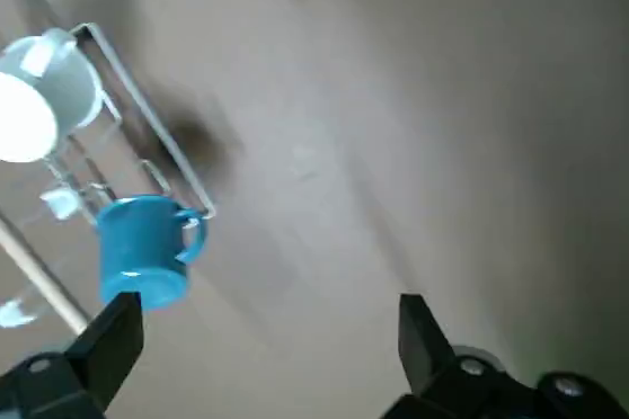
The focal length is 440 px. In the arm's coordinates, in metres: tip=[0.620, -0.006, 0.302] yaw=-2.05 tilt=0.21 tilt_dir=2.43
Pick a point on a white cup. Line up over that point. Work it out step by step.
White cup: pixel (40, 91)
Going straight down, the gripper lands at: (307, 113)
Gap right in the picture ≈ -0.168 m
Gap up in the picture ≈ 0.049 m
Picture right, in the arm's axes = (cos(yaw), sin(yaw)) = (cos(-2.05), sin(-2.05)) = (-0.461, -0.887)
Picture up, in the arm's axes = (-sin(yaw), cos(yaw)) = (0.887, -0.461)
Move = gap right × picture right + gap up × picture up = -0.168 × (-0.461, -0.887) + 0.049 × (0.887, -0.461) = (0.121, 0.126) m
Target = tip + move = (0.620, -0.006) + (0.121, 0.126) = (0.741, 0.120) m
Distance to move = √(0.121² + 0.126²) = 0.175 m
Lined up already (within 0.02 m)? 0.175 ≥ 0.02, so no
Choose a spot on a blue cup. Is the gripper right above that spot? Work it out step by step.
Blue cup: pixel (144, 253)
Going straight down, the gripper lands at: (307, 113)
Gap right in the picture ≈ -0.114 m
Gap up in the picture ≈ -0.072 m
Picture right, in the arm's axes = (cos(yaw), sin(yaw)) = (cos(-2.05), sin(-2.05)) = (-0.461, -0.887)
Picture up, in the arm's axes = (-sin(yaw), cos(yaw)) = (0.887, -0.461)
Move = gap right × picture right + gap up × picture up = -0.114 × (-0.461, -0.887) + (-0.072) × (0.887, -0.461) = (-0.011, 0.134) m
Target = tip + move = (0.620, -0.006) + (-0.011, 0.134) = (0.609, 0.128) m
Distance to move = √((-0.011)² + 0.134²) = 0.134 m
Lined up (within 0.02 m)? 0.134 ≥ 0.02, so no
